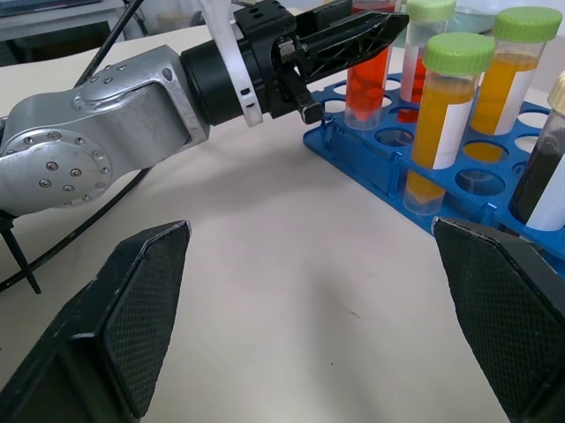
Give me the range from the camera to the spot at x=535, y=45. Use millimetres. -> About 218 mm from the camera.
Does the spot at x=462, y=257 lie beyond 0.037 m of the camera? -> Yes.
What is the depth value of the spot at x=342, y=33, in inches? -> Depth: 7.8 in.
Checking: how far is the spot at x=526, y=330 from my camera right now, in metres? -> 0.063 m from the camera.
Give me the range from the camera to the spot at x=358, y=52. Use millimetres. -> 207 mm from the camera.
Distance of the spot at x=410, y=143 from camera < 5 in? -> No.
